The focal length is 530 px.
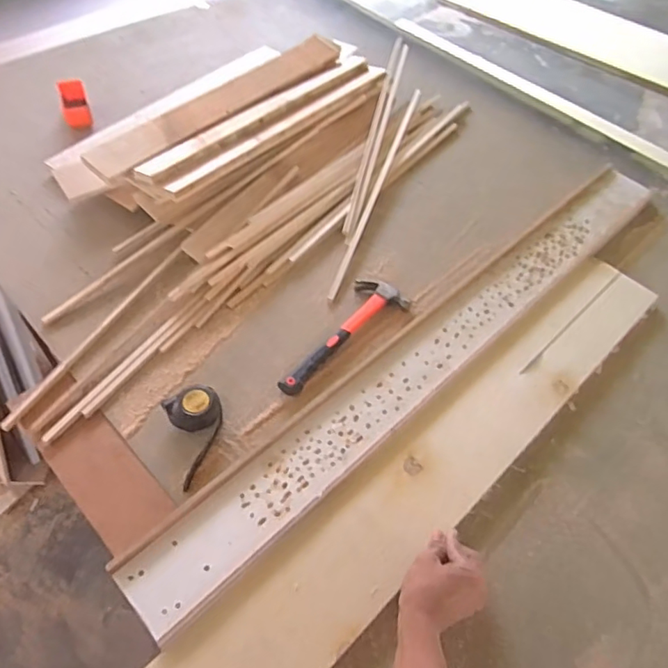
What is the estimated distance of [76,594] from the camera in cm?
127.2

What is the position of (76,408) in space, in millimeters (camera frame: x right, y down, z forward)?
(-354, 103, 719)

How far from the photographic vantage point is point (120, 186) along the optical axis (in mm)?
932

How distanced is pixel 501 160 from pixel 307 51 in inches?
19.32

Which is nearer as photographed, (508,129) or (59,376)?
(59,376)

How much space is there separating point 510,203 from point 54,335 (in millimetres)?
830

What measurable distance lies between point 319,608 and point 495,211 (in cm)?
75.6

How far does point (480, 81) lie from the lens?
1243mm

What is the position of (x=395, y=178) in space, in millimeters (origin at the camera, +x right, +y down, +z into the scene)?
(123, -309, 1056)

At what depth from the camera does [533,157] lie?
110.9 centimetres

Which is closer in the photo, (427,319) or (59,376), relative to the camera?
(59,376)

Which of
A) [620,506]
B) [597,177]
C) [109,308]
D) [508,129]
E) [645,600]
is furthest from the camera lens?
[508,129]

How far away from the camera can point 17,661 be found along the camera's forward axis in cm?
118.4

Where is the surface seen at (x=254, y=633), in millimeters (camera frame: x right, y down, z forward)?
(-87, 326, 565)

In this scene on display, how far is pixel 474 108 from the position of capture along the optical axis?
1.21 meters

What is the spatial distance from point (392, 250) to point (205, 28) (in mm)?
866

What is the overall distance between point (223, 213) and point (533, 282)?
54.6 centimetres

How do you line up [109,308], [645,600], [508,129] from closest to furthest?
[645,600] < [109,308] < [508,129]

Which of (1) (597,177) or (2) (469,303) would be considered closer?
(2) (469,303)

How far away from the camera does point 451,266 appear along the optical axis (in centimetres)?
92.1

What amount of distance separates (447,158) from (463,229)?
7.95 inches

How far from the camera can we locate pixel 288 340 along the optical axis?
0.82 meters

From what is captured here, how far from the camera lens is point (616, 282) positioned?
0.90m
